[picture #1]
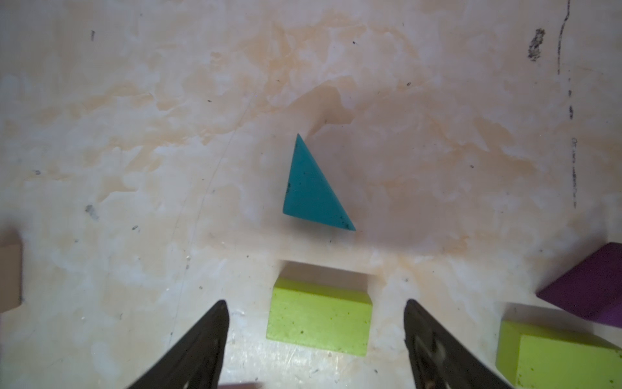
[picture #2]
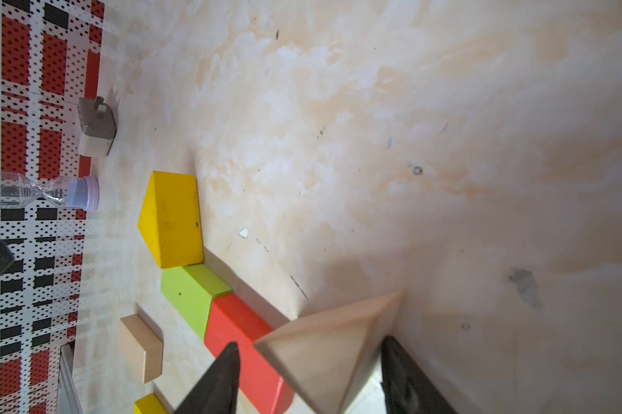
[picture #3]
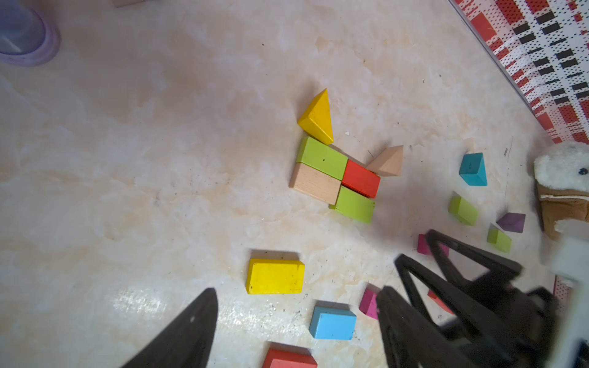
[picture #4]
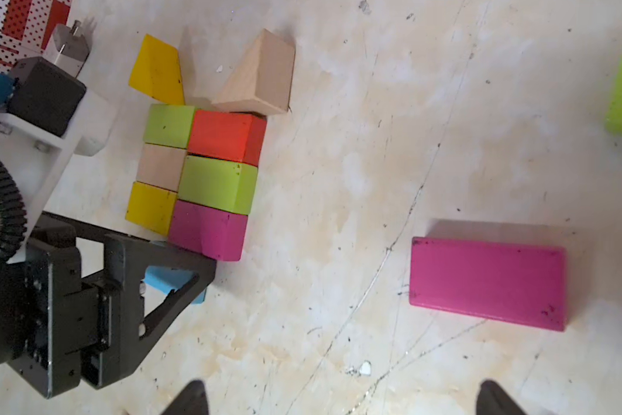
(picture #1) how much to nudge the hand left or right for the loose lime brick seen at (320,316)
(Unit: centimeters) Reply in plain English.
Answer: 0.4 cm right.
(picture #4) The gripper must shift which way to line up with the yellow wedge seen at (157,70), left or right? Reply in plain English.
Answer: Easy: left.
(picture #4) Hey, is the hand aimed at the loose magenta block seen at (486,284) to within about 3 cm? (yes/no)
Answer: no
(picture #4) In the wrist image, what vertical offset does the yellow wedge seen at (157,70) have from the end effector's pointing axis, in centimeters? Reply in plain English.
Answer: About 2.5 cm up.
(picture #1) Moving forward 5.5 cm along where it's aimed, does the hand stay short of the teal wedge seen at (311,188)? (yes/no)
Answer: no
